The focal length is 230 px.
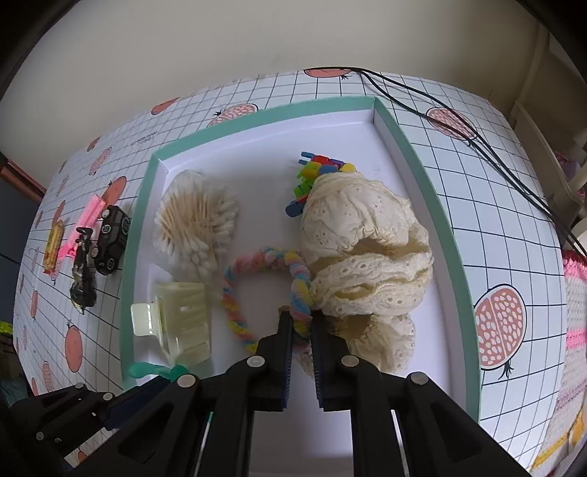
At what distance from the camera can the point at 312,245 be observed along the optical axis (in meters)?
0.114

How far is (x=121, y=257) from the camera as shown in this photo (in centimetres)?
18.5

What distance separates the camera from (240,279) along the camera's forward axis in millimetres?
151

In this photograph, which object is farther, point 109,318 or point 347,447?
point 109,318

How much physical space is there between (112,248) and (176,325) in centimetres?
13.8

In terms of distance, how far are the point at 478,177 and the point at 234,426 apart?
0.246m

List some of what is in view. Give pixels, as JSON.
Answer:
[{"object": "yellow wrapped sweet", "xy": [53, 244]}, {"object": "lace cloth", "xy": [363, 250]}, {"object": "braided ring", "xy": [231, 305]}]

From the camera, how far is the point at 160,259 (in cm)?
14.8

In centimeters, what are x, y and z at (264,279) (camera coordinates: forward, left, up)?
(14.8, 2.2, -1.4)

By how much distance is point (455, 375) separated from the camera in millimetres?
102

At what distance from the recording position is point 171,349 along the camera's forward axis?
109 mm

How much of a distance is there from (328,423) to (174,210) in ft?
0.582

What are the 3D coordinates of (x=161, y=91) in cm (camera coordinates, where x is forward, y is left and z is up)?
(27.7, 25.6, 31.5)

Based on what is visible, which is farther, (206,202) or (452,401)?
(206,202)

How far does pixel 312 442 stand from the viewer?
109 mm

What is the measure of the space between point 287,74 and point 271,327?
325 mm

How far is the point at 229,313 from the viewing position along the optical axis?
138mm

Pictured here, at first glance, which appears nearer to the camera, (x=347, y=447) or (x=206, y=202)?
(x=347, y=447)
